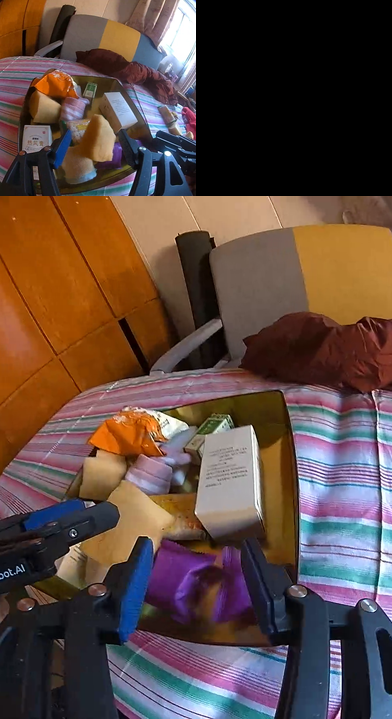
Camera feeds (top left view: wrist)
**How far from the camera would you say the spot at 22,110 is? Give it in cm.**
13.9

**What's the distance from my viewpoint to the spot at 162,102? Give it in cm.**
45.3

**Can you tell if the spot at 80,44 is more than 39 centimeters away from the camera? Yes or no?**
yes

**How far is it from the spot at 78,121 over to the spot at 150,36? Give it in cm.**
115.6

